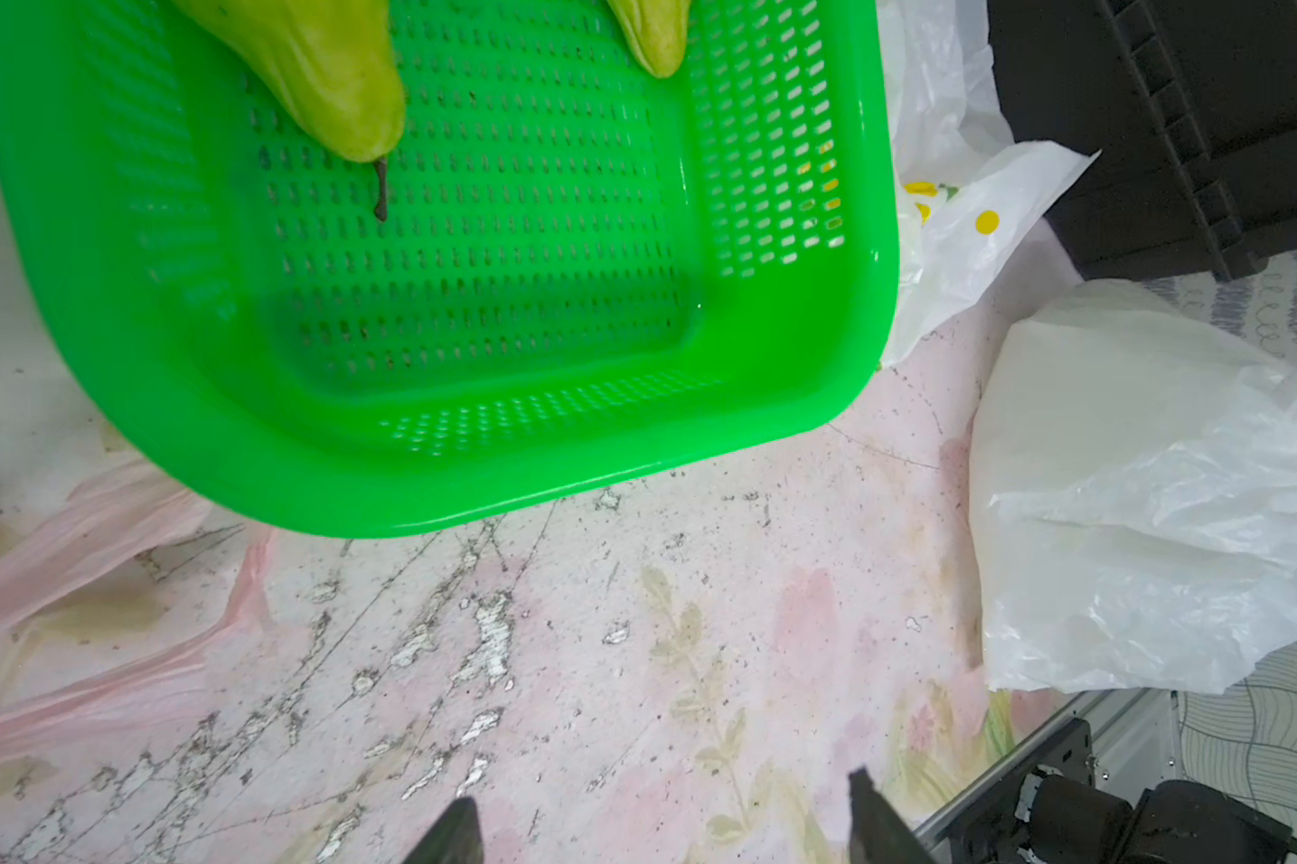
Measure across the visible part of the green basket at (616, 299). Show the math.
Physical size: about 26.2 cm
Edge pixels: (19, 247), (896, 247)
Size in the image = 896 - 19 = 877 px
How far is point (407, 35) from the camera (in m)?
0.237
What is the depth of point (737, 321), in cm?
29.7
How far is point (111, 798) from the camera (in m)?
0.200
